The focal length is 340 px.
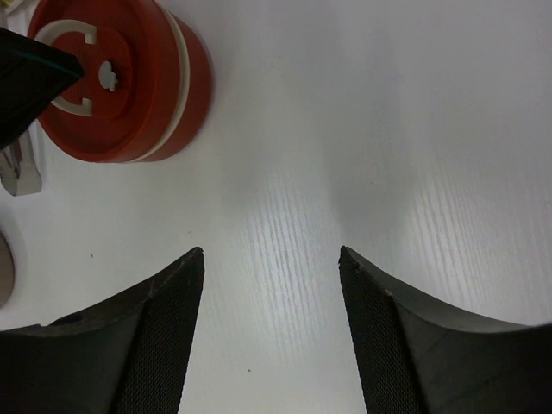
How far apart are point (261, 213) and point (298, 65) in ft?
0.357

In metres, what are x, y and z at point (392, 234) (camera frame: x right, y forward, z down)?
(0.080, 0.227, 0.018)

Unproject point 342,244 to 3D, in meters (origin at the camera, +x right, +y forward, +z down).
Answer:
(0.048, 0.238, 0.026)

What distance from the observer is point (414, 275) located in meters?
0.225

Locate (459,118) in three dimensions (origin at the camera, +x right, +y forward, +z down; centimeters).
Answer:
(11.5, 20.7, -5.5)

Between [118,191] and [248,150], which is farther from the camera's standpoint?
[118,191]

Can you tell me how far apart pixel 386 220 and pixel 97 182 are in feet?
0.819

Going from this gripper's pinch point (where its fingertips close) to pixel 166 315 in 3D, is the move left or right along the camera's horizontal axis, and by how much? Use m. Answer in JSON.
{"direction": "left", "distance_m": 0.030}

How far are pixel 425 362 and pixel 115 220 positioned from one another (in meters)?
0.292

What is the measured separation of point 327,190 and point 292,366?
0.140 m

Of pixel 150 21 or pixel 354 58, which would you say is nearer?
pixel 150 21

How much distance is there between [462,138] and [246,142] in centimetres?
14.6

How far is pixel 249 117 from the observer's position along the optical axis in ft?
0.820

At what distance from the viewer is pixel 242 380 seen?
277 millimetres

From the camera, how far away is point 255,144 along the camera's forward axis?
25.1cm

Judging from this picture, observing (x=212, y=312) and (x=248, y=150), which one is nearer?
(x=248, y=150)

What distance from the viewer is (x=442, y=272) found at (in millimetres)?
220

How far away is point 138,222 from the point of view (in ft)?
0.960

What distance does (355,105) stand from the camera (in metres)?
0.226

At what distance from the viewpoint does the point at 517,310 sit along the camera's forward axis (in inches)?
8.19

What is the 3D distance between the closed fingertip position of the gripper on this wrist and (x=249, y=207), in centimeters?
11.2

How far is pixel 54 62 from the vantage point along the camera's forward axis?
0.188 metres

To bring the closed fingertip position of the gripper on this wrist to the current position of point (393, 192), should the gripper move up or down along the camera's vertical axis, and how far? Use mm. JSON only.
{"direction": "up", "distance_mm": 31}

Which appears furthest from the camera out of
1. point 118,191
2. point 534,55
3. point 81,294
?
point 81,294

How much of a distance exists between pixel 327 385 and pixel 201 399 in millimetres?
116

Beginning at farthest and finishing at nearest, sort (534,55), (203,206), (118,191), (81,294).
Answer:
1. (81,294)
2. (118,191)
3. (203,206)
4. (534,55)

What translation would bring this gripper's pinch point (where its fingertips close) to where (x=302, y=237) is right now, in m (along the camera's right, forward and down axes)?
(0.022, 0.098, 0.001)
